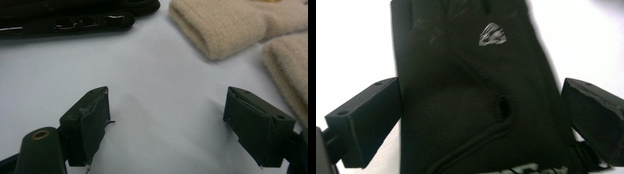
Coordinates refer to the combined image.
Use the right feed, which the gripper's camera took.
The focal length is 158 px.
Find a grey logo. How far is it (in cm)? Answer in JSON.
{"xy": [492, 34], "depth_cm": 10.9}
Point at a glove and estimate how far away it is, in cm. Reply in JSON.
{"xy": [476, 95], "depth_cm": 9.1}
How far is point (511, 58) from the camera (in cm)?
10.2
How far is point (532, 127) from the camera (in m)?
0.083
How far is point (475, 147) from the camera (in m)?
0.079
